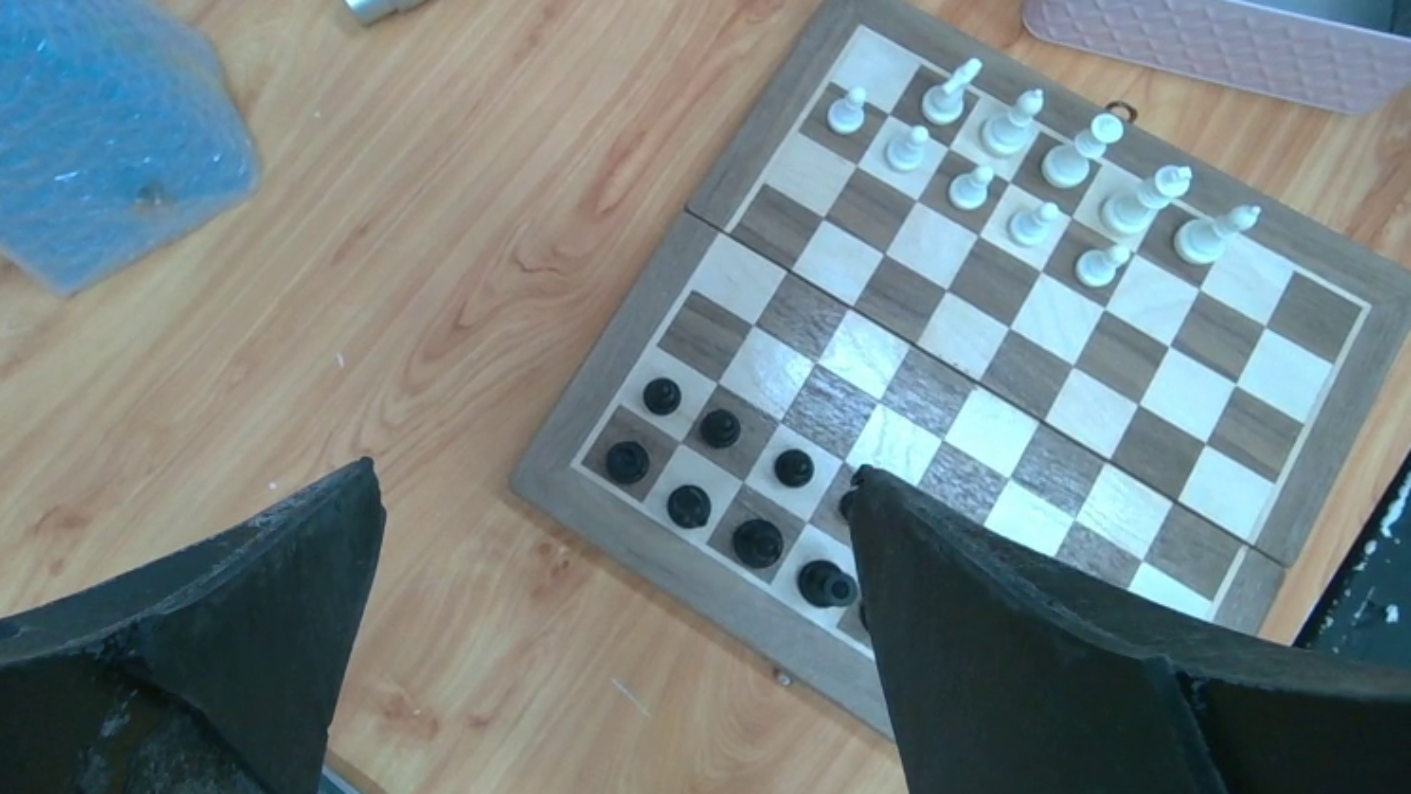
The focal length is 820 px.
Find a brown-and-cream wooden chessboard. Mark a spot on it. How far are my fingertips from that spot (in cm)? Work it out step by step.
Where the fingertips would meet: at (614, 483), depth ≈ 14.9 cm
Brown-and-cream wooden chessboard: at (1129, 415), depth ≈ 34.1 cm
Forward = object depth − fingertip depth = 34.1 − 14.9 = 19.2 cm
Right of the fingertips ≈ 21.4 cm
Down from the fingertips ≈ -0.5 cm
Total distance = √(forward² + right² + down²) = √(19.2² + 21.4² + (-0.5)²) = 28.8 cm
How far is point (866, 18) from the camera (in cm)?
37.9
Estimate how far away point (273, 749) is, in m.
0.103
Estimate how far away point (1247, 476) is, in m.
0.335
